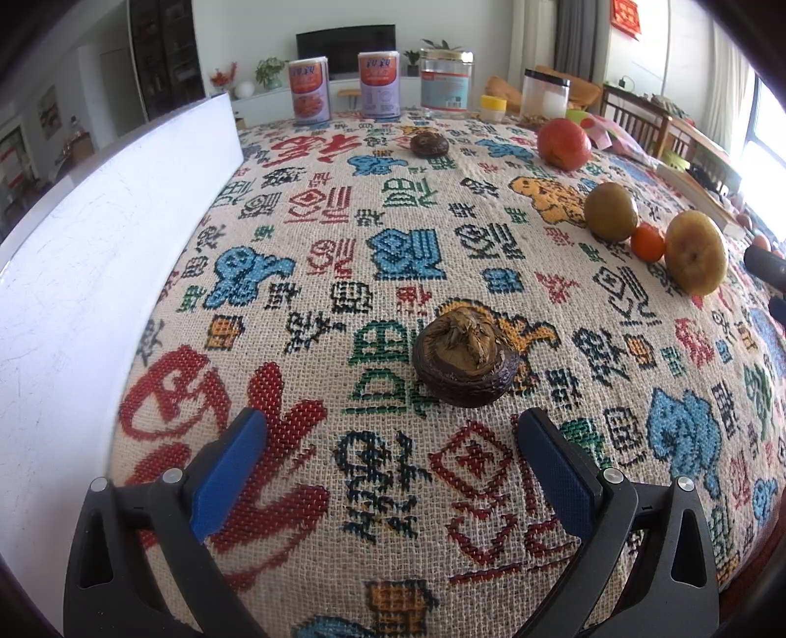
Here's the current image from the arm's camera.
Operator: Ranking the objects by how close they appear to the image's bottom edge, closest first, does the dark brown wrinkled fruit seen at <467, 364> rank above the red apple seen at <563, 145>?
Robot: yes
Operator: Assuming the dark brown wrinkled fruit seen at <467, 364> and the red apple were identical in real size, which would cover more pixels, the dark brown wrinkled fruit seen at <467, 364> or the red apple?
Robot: the dark brown wrinkled fruit
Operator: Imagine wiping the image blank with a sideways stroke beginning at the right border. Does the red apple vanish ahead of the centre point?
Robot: yes
